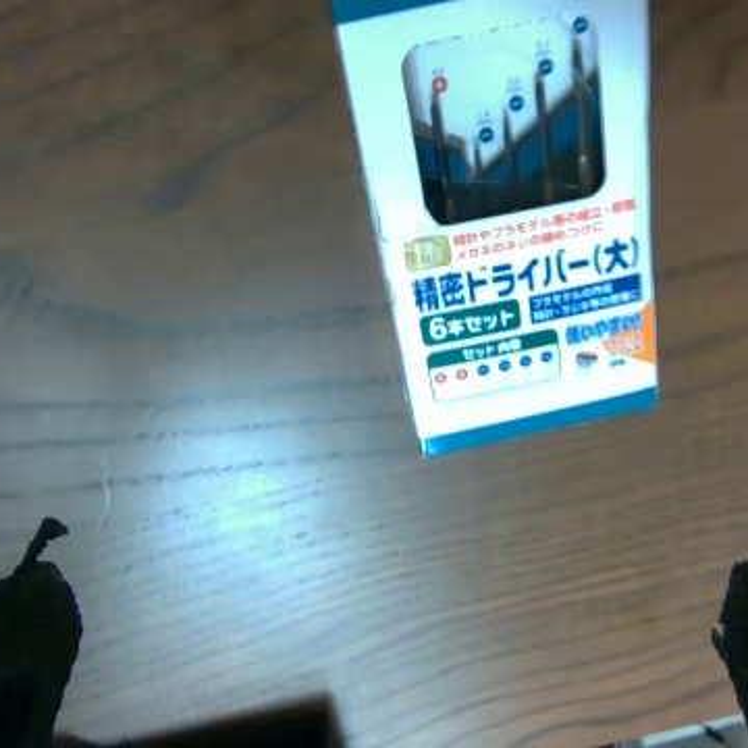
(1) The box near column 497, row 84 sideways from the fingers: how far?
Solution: right 2.7 centimeters
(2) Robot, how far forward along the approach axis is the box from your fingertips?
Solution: 12.5 centimeters
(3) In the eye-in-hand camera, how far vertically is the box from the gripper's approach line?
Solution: up 6.6 centimeters
